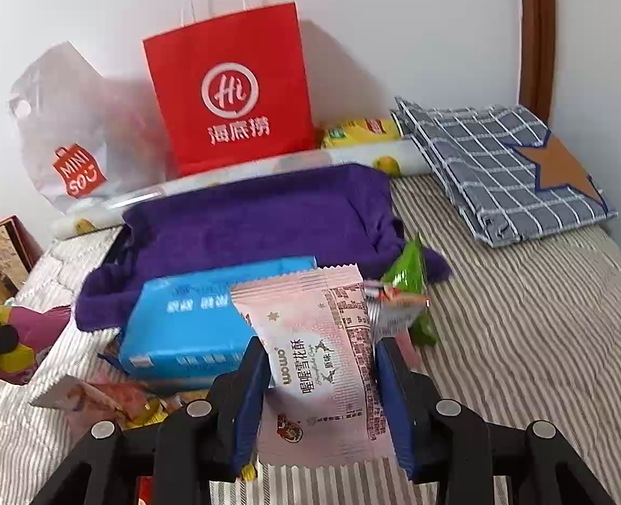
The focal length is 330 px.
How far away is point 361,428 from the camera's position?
0.099 meters

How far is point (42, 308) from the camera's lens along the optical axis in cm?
35.2

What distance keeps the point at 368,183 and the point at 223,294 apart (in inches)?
9.72

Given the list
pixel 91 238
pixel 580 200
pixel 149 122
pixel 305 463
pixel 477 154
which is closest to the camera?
pixel 305 463

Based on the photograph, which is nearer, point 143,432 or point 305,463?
point 143,432

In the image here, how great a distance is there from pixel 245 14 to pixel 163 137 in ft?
0.886

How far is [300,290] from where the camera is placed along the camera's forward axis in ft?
0.407

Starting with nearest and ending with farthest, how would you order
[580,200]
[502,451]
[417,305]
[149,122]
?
[502,451], [417,305], [580,200], [149,122]

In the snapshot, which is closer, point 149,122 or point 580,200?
point 580,200

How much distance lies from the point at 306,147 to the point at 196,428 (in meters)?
0.472

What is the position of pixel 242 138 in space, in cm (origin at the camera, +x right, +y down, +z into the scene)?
(-10.4, -17.5, 48.0)

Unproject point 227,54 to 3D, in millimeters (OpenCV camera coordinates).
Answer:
(-118, -278, 396)

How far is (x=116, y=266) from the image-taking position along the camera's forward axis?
348 millimetres

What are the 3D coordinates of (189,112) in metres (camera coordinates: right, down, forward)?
(-0.184, -0.213, 0.449)

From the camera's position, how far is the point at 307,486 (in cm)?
17.5

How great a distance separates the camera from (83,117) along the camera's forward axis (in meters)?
0.380

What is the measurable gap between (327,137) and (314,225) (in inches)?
7.58

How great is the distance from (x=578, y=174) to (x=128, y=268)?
64.7 centimetres

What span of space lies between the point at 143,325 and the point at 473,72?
67.2 centimetres

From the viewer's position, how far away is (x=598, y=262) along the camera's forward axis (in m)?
0.283

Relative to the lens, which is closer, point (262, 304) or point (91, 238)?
point (262, 304)

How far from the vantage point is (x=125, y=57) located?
0.457 meters

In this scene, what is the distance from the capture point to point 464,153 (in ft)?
1.391
